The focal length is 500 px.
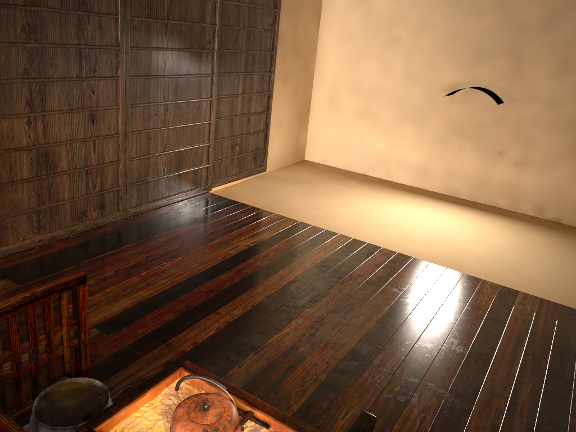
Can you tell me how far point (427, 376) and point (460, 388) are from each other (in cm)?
15

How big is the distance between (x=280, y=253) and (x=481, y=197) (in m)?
2.59

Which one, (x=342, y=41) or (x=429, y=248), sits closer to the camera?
(x=429, y=248)

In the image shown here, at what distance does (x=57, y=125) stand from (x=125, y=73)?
0.59 metres

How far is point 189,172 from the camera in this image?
4.16 metres

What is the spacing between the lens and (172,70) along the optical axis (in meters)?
3.71

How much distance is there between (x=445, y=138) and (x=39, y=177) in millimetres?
3720

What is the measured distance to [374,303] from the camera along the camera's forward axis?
9.35ft

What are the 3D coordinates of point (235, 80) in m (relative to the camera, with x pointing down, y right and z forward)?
(-1.08, -0.46, 4.44)

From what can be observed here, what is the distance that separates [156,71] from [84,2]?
71 centimetres

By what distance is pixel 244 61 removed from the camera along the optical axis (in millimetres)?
4477

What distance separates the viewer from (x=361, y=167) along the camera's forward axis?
18.3 feet

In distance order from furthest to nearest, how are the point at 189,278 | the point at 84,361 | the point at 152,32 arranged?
the point at 152,32 > the point at 189,278 > the point at 84,361

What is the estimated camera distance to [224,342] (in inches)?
93.0

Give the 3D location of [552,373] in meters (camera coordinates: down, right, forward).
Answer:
(0.82, 1.27, 2.38)

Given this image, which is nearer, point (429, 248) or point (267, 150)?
point (429, 248)

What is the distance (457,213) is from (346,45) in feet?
7.04

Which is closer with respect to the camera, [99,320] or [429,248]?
[99,320]

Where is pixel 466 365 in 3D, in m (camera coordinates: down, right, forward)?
(0.78, 0.85, 2.38)

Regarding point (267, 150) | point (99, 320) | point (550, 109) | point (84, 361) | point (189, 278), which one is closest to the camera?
point (84, 361)

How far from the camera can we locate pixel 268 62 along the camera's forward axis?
480 cm

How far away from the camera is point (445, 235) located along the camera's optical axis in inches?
161

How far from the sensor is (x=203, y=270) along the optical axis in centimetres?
302
